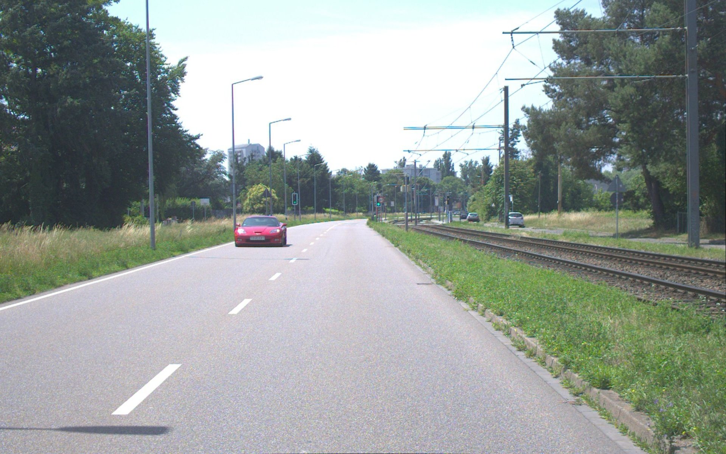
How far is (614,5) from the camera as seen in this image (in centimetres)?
7762

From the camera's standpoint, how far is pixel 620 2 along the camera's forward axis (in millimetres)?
77529

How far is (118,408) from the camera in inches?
390

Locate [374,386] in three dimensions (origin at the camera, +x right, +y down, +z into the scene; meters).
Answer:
(0.12, 1.41, 11.22)

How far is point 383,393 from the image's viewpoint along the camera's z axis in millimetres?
10808

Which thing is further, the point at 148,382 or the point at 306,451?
the point at 148,382

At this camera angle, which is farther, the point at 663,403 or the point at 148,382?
the point at 148,382

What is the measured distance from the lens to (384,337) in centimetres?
1550

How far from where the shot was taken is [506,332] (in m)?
16.0

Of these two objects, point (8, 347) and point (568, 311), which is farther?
point (568, 311)

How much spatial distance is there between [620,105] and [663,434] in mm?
69315

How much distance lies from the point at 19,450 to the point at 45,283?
656 inches

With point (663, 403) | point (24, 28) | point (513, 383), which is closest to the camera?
point (663, 403)

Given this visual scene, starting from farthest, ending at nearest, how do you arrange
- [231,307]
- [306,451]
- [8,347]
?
[231,307], [8,347], [306,451]

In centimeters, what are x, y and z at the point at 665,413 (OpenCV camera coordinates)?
(201, 125, 855)

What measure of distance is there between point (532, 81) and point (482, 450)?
35271 millimetres

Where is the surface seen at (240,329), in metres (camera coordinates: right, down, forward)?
(-1.52, 1.35, 16.36)

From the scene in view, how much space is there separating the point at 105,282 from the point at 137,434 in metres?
18.1

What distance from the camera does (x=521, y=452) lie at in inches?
320

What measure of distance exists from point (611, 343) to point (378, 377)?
2.24 metres

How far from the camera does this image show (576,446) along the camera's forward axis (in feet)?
27.8

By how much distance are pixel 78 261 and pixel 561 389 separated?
23.1 metres

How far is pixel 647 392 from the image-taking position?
9544mm
